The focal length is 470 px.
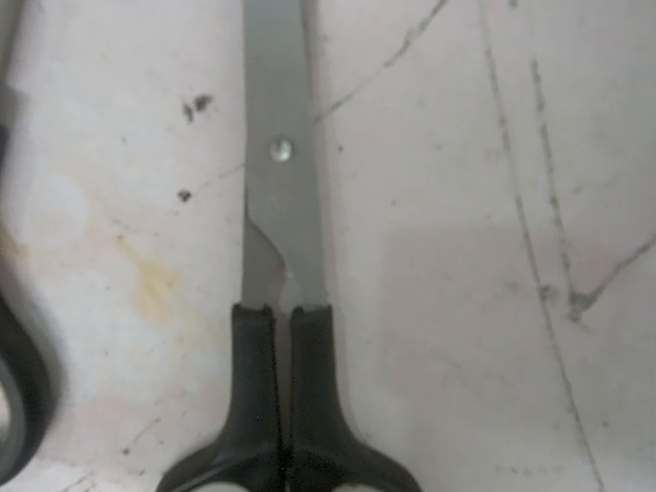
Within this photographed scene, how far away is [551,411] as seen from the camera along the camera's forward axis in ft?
0.30

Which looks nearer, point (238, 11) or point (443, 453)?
point (238, 11)

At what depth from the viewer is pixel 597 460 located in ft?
0.32

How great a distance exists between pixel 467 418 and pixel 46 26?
9.5 centimetres

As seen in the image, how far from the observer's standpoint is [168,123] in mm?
73

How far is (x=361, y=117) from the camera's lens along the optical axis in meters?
0.07

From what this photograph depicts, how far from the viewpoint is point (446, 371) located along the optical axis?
0.09 meters

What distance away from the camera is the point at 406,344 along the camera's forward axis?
0.09m

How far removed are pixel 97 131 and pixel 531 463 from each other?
0.320ft

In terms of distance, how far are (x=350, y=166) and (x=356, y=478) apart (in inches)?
2.08

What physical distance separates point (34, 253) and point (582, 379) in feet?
0.33

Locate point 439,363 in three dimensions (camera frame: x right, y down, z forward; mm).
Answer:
(20, 20, 88)

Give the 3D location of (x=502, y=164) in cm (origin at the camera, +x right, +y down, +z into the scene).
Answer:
(2.7, -1.2, 7.9)

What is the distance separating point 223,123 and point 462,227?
1.66 inches

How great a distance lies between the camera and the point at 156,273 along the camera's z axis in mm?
80

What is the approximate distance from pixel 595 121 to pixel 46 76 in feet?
0.28

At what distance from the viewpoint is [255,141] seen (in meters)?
0.07

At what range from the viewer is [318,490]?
3.43 inches

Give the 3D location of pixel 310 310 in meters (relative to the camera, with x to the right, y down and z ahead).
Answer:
(-0.003, 0.010, 0.082)

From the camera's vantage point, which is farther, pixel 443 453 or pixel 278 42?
pixel 443 453
